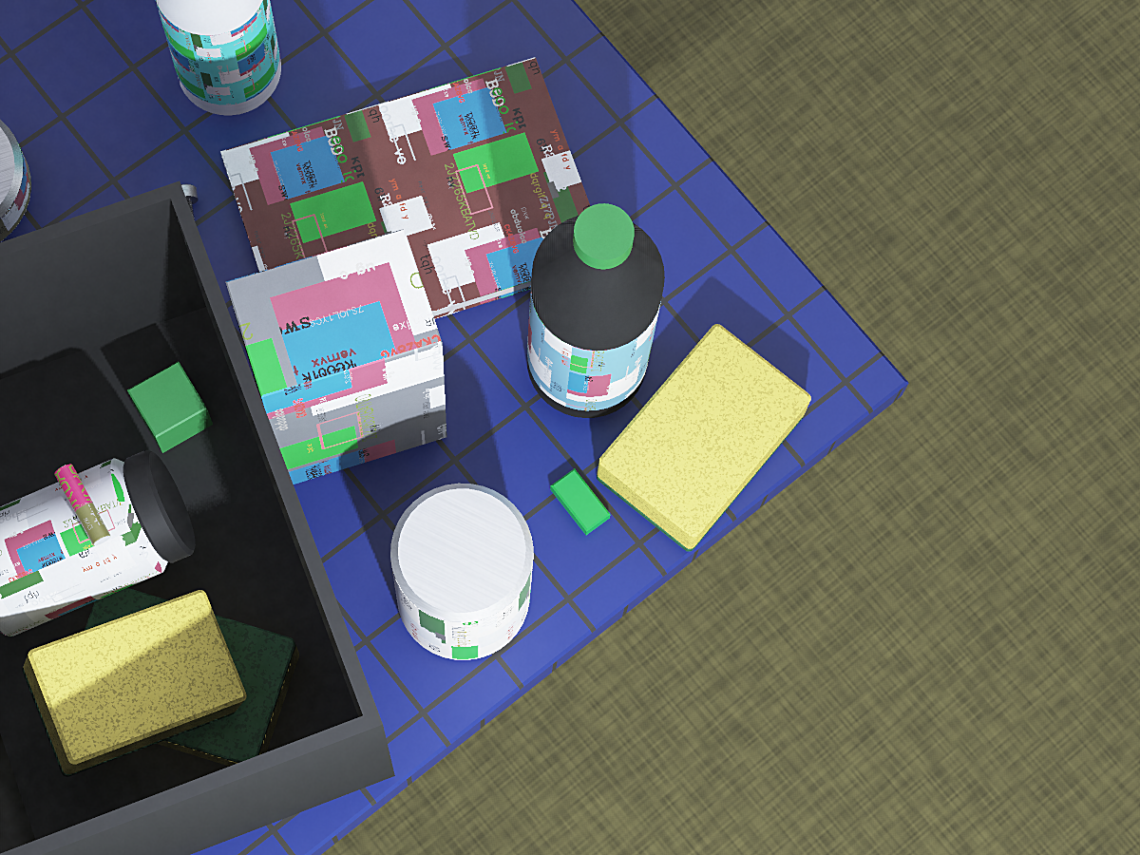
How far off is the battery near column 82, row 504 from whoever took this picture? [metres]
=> about 1.25 m
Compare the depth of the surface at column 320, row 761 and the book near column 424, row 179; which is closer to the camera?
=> the surface at column 320, row 761
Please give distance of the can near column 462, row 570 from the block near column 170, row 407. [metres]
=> about 0.21 m
